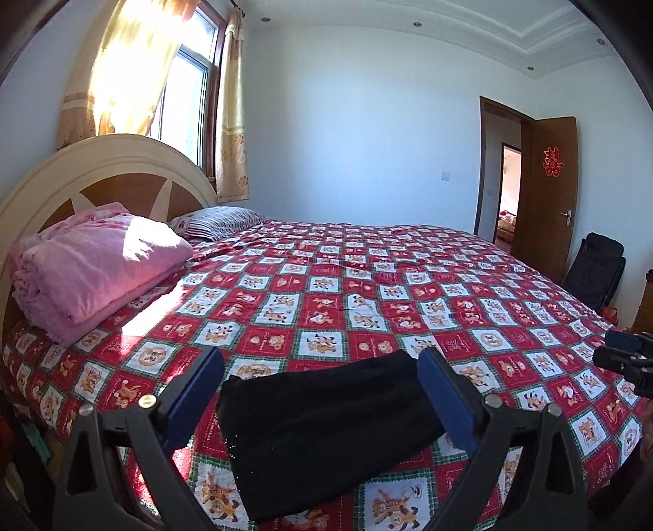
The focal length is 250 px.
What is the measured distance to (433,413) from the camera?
266 millimetres

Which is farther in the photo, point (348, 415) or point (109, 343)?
point (109, 343)

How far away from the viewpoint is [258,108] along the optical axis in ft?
6.596

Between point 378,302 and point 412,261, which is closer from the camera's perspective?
point 378,302

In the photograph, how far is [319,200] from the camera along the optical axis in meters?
2.368

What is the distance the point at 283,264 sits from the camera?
2.625 ft

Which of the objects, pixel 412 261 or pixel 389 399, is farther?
pixel 412 261

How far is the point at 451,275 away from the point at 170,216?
1377 mm

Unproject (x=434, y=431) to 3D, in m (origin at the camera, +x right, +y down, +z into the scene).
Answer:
(0.143, 0.190, 0.244)

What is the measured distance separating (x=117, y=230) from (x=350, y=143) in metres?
2.177

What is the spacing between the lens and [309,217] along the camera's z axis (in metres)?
2.438

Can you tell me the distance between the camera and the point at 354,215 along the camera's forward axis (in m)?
2.407

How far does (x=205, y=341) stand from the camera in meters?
0.413

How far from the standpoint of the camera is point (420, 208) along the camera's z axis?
7.661ft

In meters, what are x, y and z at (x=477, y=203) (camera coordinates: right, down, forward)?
(1.729, -0.824, 2.240)

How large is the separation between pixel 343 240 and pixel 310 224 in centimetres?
48.1

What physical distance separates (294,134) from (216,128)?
0.838 meters

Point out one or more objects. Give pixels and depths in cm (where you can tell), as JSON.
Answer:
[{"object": "black folding chair", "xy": [596, 269]}, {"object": "black pants", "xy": [322, 428], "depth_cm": 24.3}, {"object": "open brown door", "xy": [547, 196]}, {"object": "striped pillow", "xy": [220, 220], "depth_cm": 120.5}, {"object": "red patterned bedspread", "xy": [367, 294], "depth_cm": 64.3}, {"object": "folded pink blanket", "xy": [94, 269]}]
